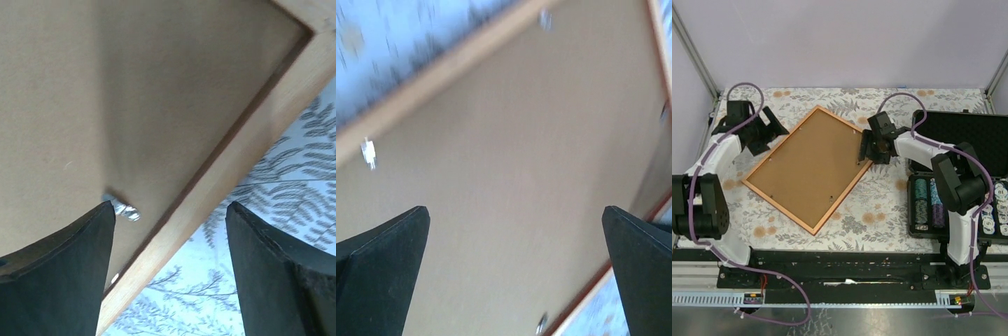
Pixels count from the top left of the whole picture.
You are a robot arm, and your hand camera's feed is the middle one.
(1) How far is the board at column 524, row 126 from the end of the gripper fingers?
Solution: About 14.2 cm.
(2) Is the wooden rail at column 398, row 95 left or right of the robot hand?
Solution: Left!
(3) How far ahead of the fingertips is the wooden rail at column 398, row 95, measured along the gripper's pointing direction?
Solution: 9.6 cm ahead.
